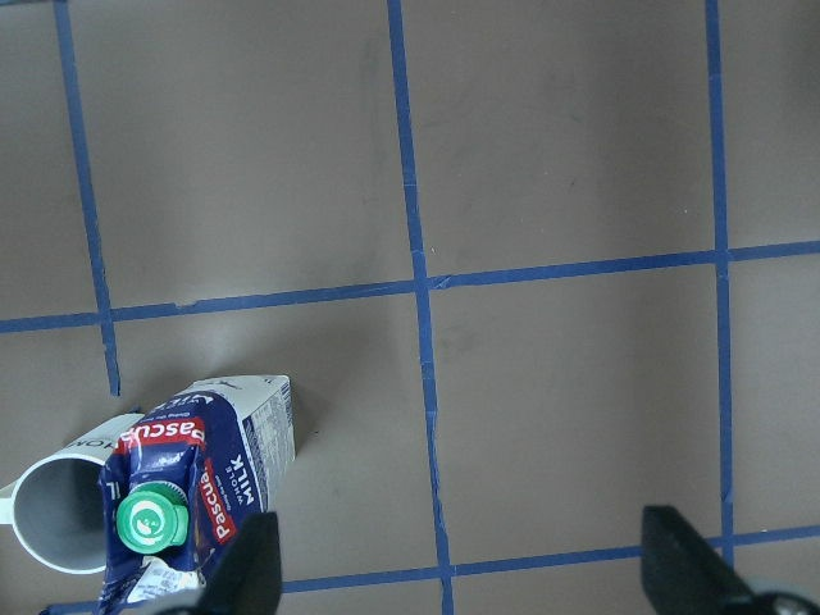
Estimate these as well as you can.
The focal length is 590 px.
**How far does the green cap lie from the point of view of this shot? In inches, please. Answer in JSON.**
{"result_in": 11.1}

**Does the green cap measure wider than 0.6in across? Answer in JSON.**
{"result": true}

